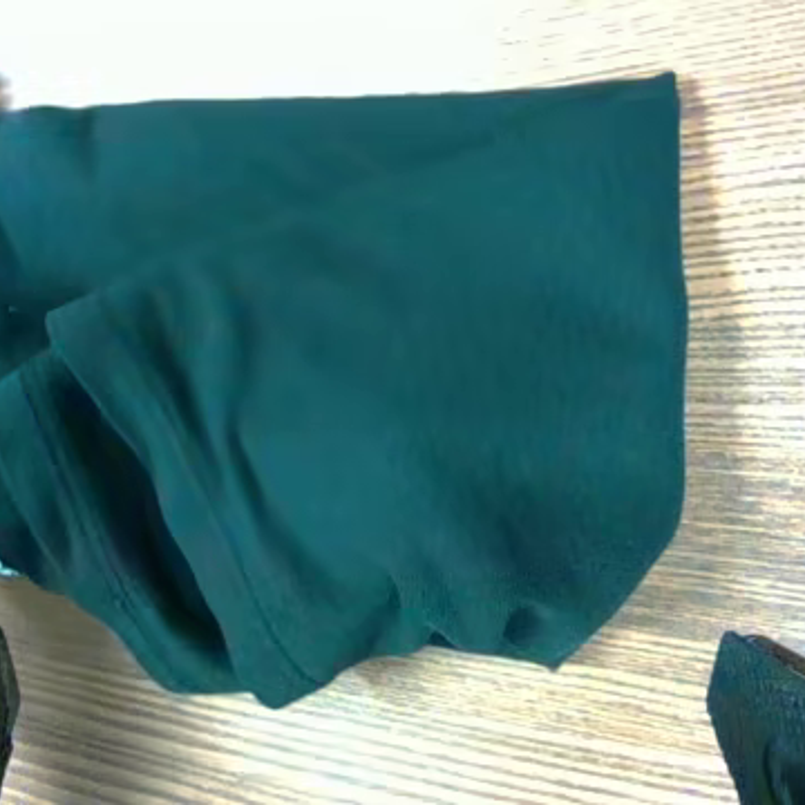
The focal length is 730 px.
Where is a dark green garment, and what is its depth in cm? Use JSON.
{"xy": [231, 349], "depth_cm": 20.6}
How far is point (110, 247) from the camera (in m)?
0.250
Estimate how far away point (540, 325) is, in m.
0.185
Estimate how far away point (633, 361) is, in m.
0.179
